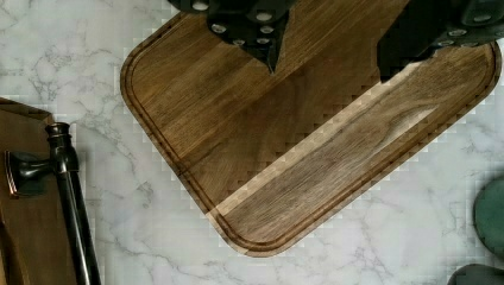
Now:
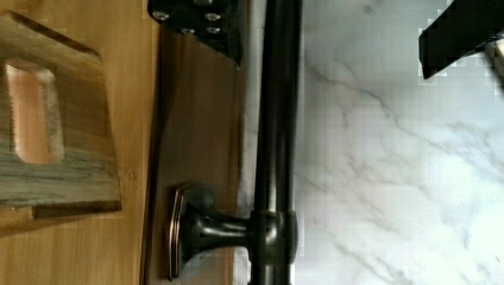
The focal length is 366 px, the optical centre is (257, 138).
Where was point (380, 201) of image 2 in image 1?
out of view
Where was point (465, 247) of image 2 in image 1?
out of view
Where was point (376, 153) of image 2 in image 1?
out of view
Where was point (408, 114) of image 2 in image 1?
[183, 263]
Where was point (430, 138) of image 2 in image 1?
[198, 274]
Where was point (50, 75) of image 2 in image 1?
out of view
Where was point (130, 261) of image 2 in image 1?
out of view
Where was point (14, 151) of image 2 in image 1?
out of view
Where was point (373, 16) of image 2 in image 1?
[151, 210]
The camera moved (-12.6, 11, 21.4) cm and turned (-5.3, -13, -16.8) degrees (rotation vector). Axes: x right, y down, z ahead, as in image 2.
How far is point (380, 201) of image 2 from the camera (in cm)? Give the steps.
In image 1: out of view, so can't triangulate
Depth ≈ 25.8 cm
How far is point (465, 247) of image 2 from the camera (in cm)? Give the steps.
In image 1: out of view, so can't triangulate
Depth ≈ 24.0 cm
